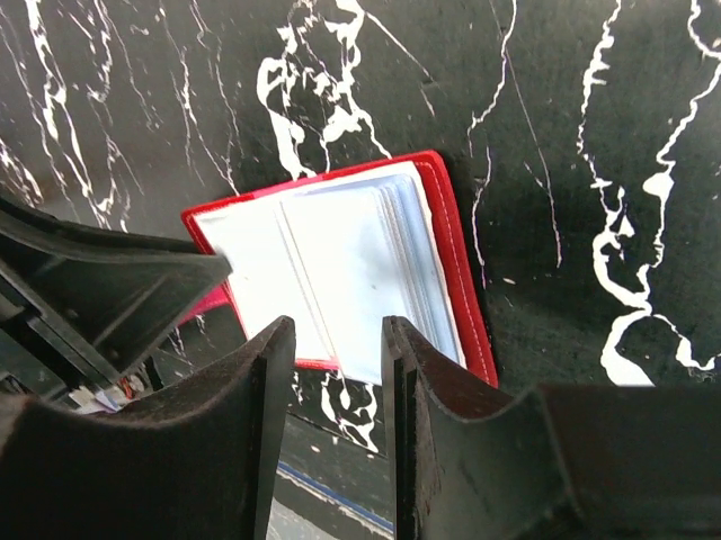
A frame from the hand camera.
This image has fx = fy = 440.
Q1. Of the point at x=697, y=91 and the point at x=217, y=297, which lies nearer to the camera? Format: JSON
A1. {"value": "point at x=697, y=91"}

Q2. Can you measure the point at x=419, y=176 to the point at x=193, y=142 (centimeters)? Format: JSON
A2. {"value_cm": 13.5}

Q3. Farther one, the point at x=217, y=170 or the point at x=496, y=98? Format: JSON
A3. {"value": "point at x=217, y=170"}

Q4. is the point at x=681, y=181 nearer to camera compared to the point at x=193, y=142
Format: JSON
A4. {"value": true}

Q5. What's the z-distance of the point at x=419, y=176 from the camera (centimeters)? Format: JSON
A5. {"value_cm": 15.8}

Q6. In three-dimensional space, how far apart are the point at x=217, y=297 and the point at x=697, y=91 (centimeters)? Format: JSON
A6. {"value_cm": 24.5}

